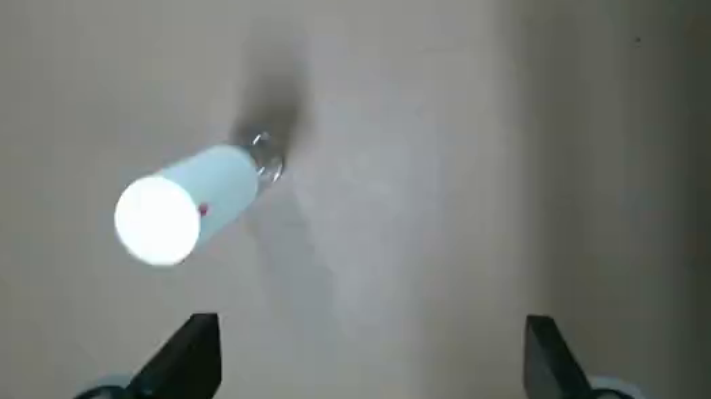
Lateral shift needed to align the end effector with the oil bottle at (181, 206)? Maybe 14.5 centimetres left.
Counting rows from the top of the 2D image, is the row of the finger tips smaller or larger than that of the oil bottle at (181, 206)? The row number is larger for the finger tips.
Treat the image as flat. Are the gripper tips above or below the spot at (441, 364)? The gripper tips appear above the spot at (441, 364) in the image.
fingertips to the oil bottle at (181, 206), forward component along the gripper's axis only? 19.4 centimetres along the approach axis.
